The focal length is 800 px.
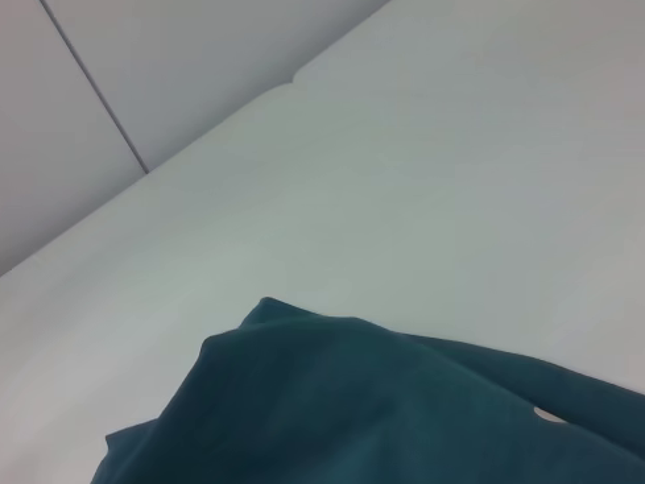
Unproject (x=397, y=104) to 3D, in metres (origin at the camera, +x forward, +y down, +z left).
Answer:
(0.613, -0.104, -0.057)

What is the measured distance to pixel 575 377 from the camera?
311mm

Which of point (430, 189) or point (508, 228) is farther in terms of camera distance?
point (430, 189)

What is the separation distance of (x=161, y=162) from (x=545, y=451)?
53.4 cm

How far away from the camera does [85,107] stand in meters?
0.69

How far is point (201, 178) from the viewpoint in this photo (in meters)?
0.66

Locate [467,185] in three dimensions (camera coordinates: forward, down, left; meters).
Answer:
(0.476, -0.033, -0.085)

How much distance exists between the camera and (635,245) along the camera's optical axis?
37.0 centimetres

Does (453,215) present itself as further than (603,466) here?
Yes

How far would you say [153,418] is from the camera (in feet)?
1.37

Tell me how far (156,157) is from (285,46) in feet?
0.56

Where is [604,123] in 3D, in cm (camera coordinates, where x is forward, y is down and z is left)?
(46.8, -6.8, -16.1)

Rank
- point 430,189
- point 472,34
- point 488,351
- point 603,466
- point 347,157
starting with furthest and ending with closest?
point 472,34 > point 347,157 > point 430,189 > point 488,351 > point 603,466

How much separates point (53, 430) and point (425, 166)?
0.28 meters

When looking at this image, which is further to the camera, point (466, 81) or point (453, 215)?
point (466, 81)

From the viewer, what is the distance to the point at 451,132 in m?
0.54

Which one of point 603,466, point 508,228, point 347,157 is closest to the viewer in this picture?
point 603,466

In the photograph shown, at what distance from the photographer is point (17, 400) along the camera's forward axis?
49.2cm

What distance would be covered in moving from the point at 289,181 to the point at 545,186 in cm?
20.5

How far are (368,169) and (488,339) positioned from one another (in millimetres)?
214

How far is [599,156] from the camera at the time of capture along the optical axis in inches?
17.42

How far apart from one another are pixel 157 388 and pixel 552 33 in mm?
384

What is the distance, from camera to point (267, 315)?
1.438 feet
